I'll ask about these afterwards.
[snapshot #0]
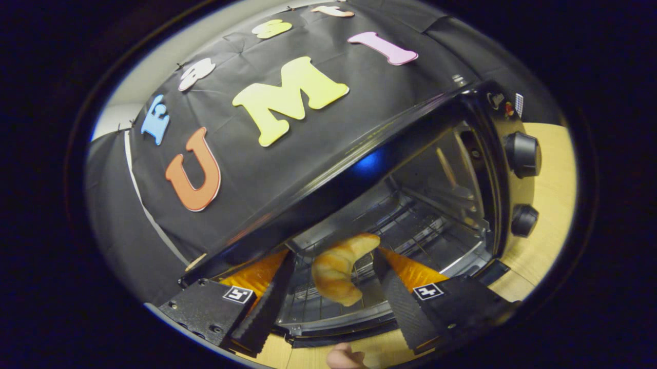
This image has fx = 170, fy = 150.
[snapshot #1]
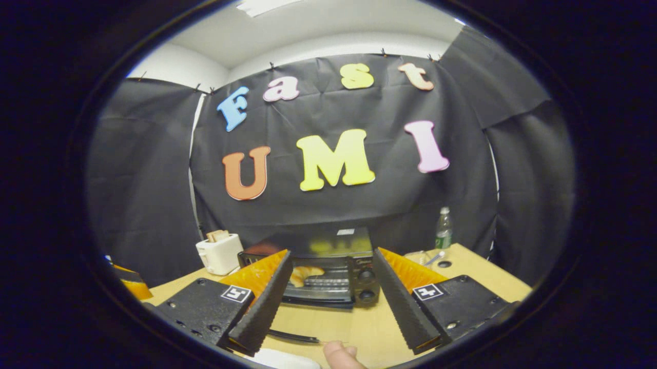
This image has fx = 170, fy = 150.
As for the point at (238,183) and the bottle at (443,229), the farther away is the point at (238,183).
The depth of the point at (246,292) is 66 mm.
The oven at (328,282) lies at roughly 432 mm from the camera.
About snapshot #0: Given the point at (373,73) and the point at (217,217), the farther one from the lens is the point at (217,217).
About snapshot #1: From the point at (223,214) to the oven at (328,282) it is 741 mm.
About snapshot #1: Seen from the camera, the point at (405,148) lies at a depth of 709 mm.
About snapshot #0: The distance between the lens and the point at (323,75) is 435 mm.
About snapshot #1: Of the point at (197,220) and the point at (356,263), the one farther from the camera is the point at (197,220).
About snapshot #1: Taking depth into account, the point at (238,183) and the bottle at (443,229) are 997 mm apart.
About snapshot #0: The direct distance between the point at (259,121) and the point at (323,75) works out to 285 mm.
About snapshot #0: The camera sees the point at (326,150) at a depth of 473 mm.
